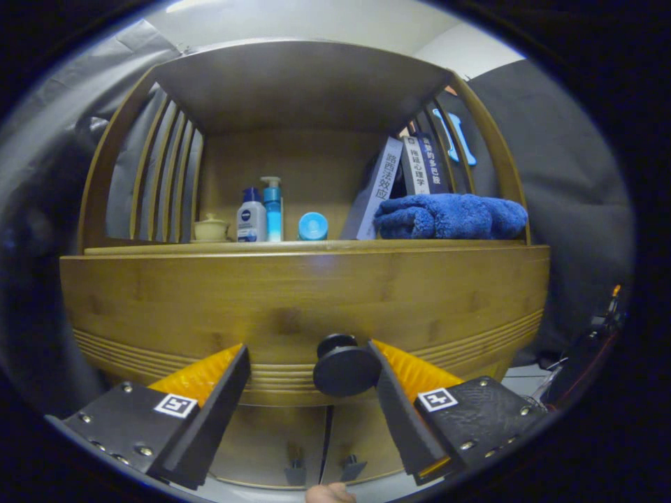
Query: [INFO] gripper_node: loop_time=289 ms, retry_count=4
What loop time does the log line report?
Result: The log line reports a loop time of 289 ms.
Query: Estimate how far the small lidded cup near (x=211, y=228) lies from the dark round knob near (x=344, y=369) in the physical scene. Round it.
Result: 39 centimeters
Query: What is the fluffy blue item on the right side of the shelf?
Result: A rolled or folded towel.
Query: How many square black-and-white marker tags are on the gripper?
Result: There are two marker tags on the gripper.
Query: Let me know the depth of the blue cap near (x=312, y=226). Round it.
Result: 23 centimeters
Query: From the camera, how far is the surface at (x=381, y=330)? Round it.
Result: 16 centimeters
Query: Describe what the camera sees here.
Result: A two-fingered gripper with orange inner pads is in front of a wooden cabinet with a drawer and an open shelf. The shelf holds toiletries, a small pot, some books and soft blue fabric. Dark grey sheeting hangs on both sides of the cabinet.
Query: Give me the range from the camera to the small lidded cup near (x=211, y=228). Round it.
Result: 39 centimeters
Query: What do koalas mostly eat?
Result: Koalas mostly eat eucalyptus leaves.
